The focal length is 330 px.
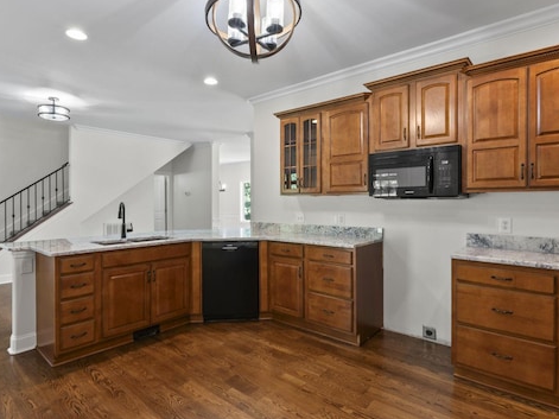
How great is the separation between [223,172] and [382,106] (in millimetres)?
9207

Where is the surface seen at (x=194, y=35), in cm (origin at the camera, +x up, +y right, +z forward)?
(147, -71, 278)

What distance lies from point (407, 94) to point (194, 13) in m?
1.82

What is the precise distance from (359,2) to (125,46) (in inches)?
82.1

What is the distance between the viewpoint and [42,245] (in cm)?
306

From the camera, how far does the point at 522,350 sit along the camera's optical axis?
6.90ft

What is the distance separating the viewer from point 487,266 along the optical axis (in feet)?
7.29

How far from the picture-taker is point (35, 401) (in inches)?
87.8

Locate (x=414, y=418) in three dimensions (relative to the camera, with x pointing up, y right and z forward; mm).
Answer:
(-1233, 804, 1980)

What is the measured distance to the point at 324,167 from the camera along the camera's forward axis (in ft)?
11.1

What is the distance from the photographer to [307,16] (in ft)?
8.02

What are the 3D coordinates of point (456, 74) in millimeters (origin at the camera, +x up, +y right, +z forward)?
(1055, 1379, 2525)

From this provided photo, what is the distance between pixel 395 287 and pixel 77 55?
3789mm

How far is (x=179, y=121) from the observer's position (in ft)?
19.3

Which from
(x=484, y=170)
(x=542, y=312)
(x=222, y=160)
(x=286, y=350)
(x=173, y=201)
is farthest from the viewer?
(x=222, y=160)

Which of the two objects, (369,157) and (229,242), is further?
(229,242)

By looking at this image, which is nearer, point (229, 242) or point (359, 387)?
point (359, 387)

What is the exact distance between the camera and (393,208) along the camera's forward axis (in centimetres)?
321

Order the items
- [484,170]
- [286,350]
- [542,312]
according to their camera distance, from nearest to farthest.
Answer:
1. [542,312]
2. [484,170]
3. [286,350]

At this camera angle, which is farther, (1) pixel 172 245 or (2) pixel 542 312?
(1) pixel 172 245

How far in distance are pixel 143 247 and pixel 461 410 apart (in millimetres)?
2775

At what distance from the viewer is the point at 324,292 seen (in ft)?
10.3

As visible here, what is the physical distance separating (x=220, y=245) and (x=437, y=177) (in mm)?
2199
